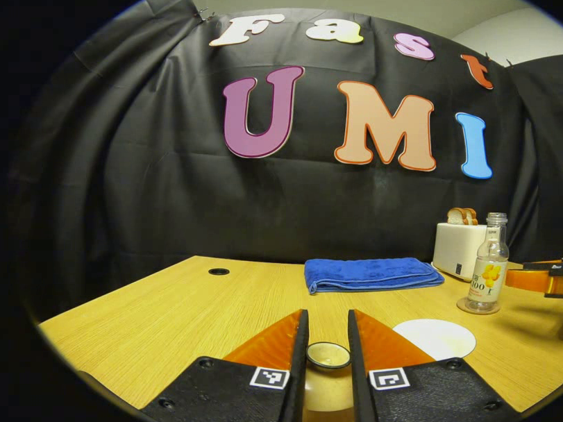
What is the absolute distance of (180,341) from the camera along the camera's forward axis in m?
0.211

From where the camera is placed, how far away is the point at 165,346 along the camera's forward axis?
191 mm

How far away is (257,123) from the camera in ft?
1.958

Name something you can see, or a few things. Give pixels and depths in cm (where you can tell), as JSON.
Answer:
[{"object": "table", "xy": [164, 316], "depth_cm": 26.7}, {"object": "lid", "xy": [328, 355]}]

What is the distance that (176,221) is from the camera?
0.650 m

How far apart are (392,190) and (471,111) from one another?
52.6 centimetres

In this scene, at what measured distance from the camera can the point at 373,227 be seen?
0.601m

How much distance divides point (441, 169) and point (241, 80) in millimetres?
731

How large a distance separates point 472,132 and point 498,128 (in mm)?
186

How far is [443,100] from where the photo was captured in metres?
0.548

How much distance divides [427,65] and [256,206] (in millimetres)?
897

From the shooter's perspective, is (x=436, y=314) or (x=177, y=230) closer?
(x=436, y=314)

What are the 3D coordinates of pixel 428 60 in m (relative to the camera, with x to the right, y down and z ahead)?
(0.545, -0.725, 0.552)

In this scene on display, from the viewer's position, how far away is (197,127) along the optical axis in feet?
2.044

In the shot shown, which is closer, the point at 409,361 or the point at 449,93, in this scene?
the point at 409,361

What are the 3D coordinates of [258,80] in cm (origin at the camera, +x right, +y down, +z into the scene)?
(-9.8, -47.0, 60.1)

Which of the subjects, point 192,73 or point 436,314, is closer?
point 436,314

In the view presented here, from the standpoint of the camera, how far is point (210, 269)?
0.544 m
